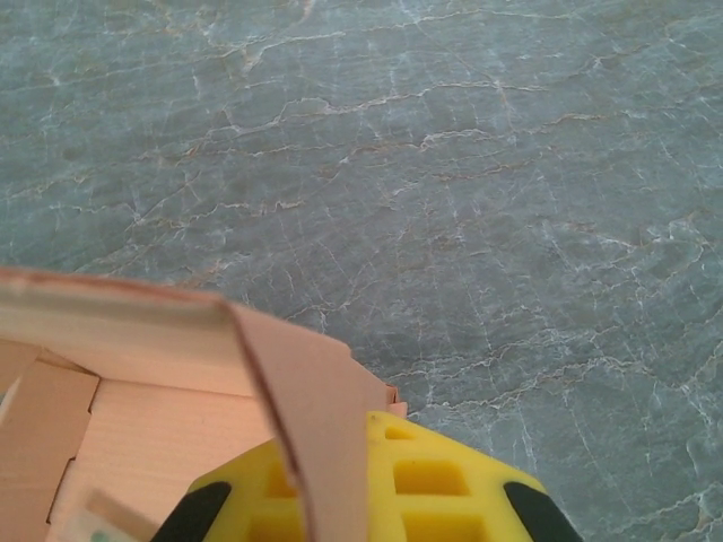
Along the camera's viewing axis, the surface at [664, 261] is 0.22 metres out.
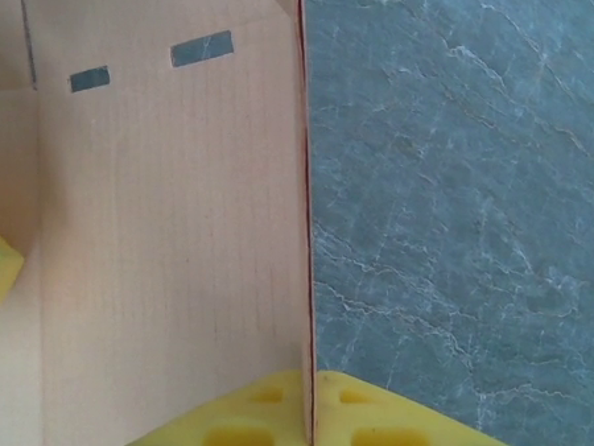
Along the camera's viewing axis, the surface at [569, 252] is 0.29 metres out.
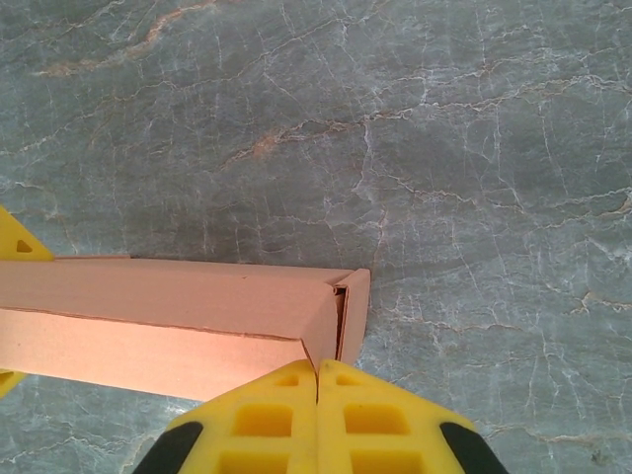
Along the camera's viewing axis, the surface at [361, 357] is 0.21 metres out.
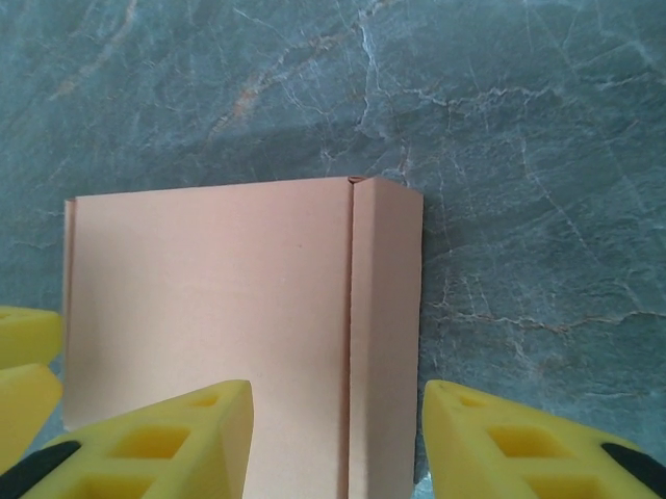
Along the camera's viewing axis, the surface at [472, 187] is 0.13 metres out.
